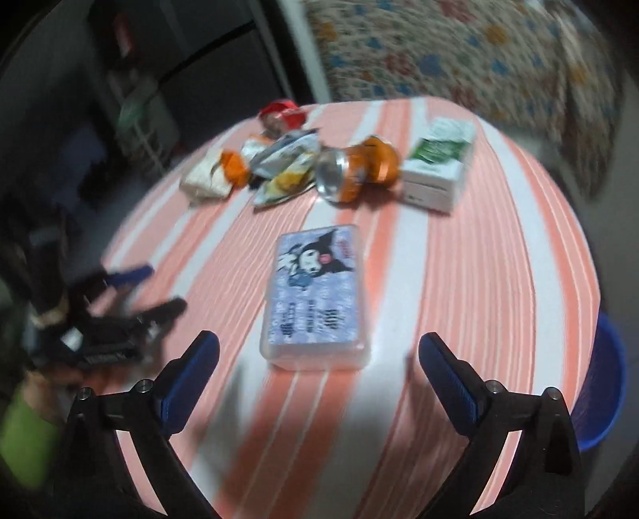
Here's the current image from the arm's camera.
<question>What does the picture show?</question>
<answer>A gripper's two jaws reach toward a plastic case with a cartoon character on a round table with a striped cloth, with packets, a jar and a white and green box behind it and another gripper at the left.</answer>
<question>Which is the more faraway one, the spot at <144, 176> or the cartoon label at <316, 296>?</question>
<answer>The spot at <144, 176> is further.</answer>
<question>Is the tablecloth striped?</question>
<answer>Yes, the tablecloth has stripes.</answer>
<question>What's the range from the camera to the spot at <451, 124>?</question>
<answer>Depth: 19.9 cm.</answer>
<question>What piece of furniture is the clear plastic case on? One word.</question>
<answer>Table</answer>
